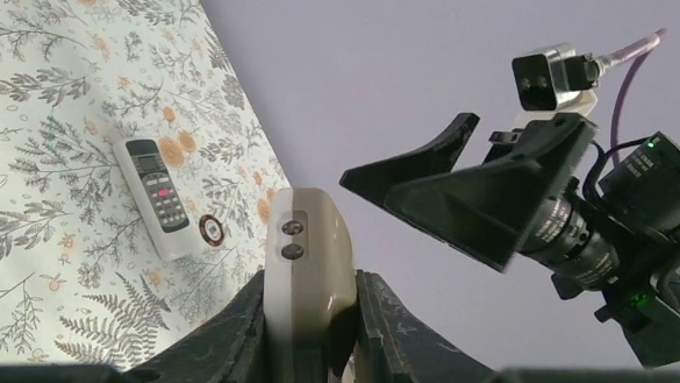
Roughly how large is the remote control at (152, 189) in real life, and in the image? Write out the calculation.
Real size ≈ 13.4 cm
Endpoints: (128, 138), (184, 255)
Size in pixels = √((184 - 128)² + (255 - 138)²) = 130 px
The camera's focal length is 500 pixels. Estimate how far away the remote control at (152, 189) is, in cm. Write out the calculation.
Depth = focal length · real size / size in pixels = 500 · 13.4 / 130 = 51.5 cm
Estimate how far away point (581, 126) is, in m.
0.28
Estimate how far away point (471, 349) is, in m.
0.86
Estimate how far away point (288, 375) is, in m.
0.11
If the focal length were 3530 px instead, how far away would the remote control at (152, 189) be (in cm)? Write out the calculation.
Depth = focal length · real size / size in pixels = 3530 · 13.4 / 130 = 363.9 cm
